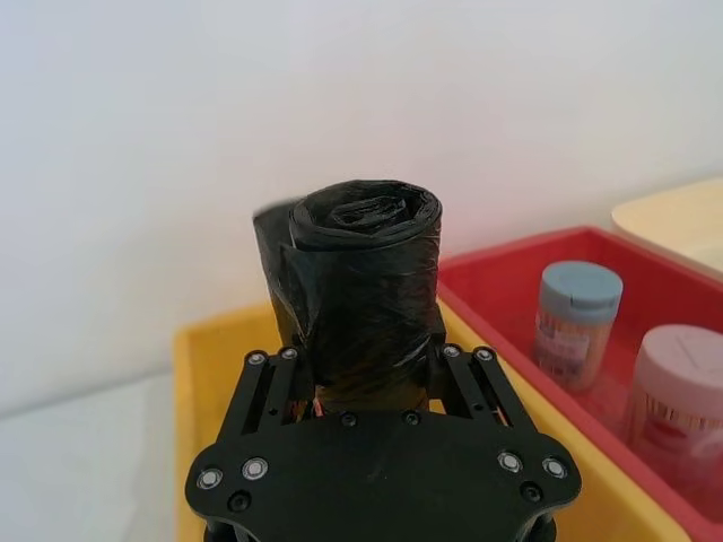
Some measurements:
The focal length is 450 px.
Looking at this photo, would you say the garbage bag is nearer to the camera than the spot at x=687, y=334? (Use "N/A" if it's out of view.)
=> Yep.
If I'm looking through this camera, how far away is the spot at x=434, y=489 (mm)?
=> 94 mm.
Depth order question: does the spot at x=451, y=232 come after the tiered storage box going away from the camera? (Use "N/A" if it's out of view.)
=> N/A
